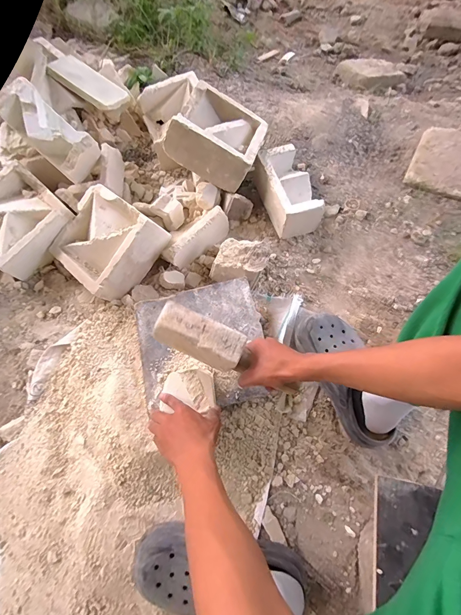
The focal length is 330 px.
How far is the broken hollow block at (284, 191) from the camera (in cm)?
81.7
